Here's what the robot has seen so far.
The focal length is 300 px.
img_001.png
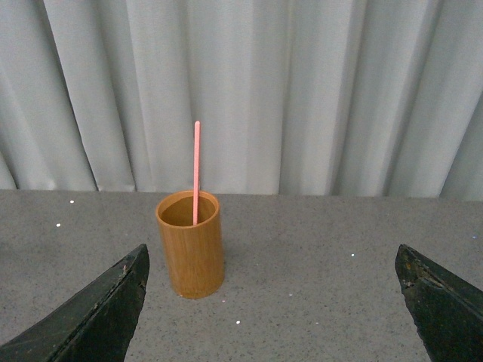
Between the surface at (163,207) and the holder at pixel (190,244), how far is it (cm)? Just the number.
6.7
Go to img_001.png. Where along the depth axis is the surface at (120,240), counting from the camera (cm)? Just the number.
52.5
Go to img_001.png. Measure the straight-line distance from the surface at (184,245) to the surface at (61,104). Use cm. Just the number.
40.4
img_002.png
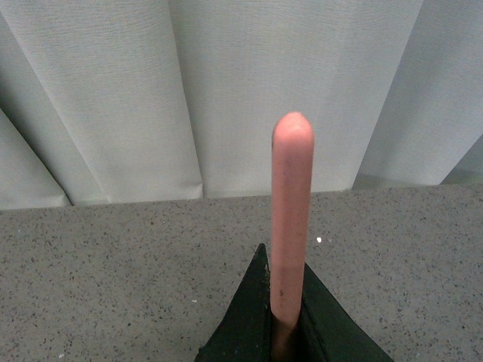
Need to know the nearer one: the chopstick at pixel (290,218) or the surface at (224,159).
chopstick at pixel (290,218)
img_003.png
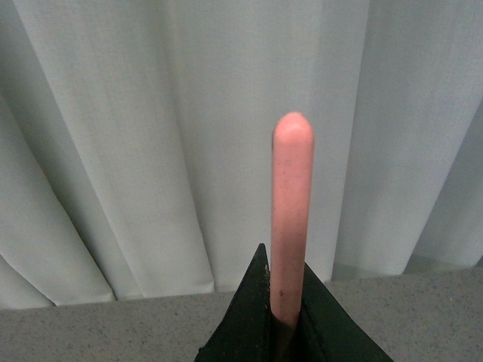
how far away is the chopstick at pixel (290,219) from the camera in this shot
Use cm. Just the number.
6.5
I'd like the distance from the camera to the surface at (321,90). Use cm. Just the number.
24.4
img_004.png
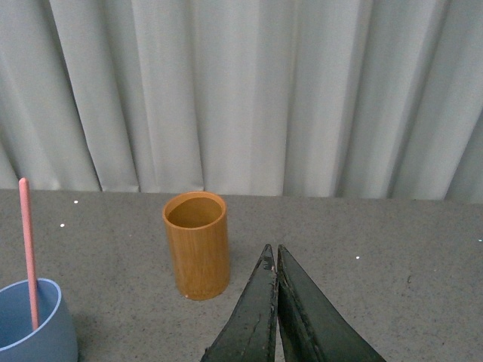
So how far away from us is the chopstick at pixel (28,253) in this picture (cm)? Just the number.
27.0
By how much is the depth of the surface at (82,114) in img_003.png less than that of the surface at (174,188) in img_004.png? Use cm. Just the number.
42.6
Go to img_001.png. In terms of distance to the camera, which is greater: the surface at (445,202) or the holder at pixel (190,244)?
surface at (445,202)
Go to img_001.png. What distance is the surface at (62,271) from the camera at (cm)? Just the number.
46.3
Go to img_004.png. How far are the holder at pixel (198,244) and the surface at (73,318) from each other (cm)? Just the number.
20.2
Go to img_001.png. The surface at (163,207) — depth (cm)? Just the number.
39.5
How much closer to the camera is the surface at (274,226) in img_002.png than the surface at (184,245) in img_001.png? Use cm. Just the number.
29.7
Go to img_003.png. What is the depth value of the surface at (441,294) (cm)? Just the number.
40.4
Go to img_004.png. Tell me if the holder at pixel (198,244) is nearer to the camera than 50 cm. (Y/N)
Y
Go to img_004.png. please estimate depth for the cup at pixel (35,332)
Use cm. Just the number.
25.8
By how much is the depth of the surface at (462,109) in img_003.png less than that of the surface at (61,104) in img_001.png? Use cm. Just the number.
28.6
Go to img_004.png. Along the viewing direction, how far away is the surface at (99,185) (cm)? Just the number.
65.9
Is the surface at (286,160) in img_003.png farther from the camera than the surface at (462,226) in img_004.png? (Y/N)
N
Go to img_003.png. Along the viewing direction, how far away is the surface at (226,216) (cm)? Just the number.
36.0
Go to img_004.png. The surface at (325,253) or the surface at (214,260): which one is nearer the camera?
surface at (214,260)
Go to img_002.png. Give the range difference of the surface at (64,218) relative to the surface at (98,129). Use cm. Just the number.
8.0
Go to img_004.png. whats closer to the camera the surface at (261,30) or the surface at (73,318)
surface at (73,318)
